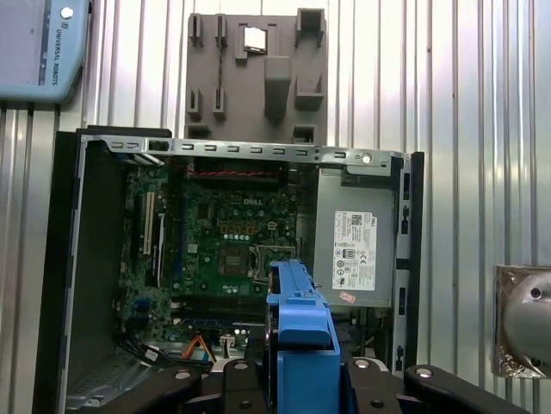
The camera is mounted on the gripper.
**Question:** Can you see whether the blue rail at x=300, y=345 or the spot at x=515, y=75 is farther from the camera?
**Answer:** My answer is the spot at x=515, y=75.

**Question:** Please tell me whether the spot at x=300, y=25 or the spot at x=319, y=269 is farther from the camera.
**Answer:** The spot at x=300, y=25.

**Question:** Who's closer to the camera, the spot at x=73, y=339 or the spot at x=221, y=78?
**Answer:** The closer one is the spot at x=73, y=339.

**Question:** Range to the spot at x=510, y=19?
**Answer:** Roughly 53 cm from the viewpoint.

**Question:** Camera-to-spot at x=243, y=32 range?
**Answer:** 50 cm or so.

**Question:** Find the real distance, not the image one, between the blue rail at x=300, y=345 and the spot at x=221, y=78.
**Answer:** Best guess: 46 cm.

